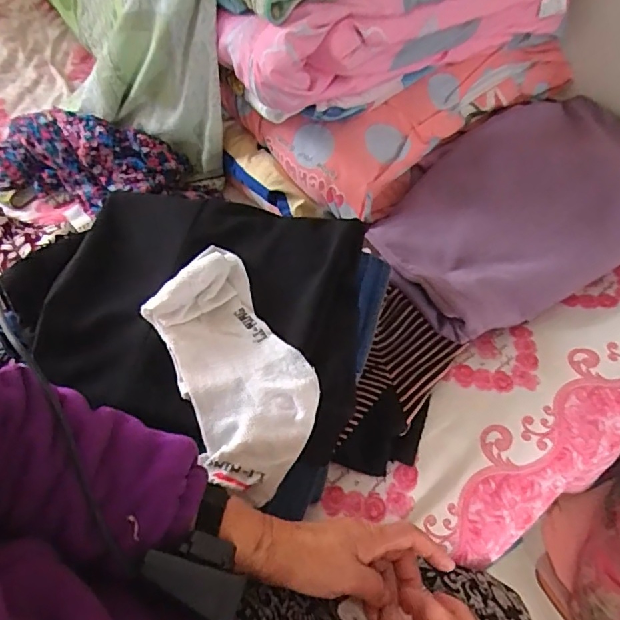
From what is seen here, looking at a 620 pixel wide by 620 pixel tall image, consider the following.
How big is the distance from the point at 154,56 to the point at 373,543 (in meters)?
0.606

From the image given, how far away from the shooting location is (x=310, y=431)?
445mm

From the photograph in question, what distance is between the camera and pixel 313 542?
363mm

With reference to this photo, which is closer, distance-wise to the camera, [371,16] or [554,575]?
[371,16]

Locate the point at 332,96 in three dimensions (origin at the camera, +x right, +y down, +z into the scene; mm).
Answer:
(27, -258, 596)

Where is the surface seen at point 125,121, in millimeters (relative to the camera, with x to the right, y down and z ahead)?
(-272, -278, 727)

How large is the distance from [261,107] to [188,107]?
124 mm

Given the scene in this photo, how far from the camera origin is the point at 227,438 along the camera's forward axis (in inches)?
17.33

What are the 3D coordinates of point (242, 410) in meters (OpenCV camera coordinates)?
(-0.062, 0.092, 0.450)

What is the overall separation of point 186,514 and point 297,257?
0.905 feet

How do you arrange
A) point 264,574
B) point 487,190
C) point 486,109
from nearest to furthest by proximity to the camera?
point 264,574 → point 487,190 → point 486,109

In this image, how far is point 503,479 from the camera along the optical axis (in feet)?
1.664

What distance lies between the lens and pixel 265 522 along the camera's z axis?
36.6 cm

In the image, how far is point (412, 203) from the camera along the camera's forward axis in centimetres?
65.3

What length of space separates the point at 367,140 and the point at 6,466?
1.723ft

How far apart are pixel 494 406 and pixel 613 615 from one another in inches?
12.81

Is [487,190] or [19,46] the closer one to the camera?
[487,190]

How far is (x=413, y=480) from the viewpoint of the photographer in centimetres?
51.1

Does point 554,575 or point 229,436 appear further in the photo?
point 554,575

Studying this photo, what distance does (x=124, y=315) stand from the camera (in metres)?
0.498

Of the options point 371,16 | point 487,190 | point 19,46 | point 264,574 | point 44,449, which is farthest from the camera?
point 19,46

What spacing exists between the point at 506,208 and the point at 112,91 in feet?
1.812

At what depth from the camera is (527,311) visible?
1.980ft
